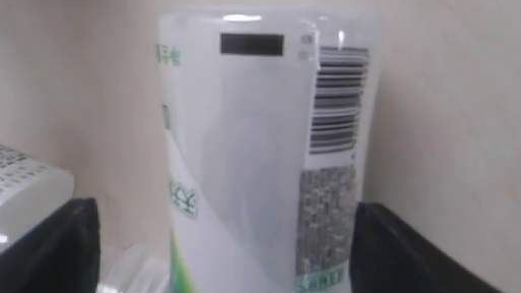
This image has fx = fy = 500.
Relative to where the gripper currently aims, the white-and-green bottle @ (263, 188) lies 0.3 inches to the right and 0.4 inches up.
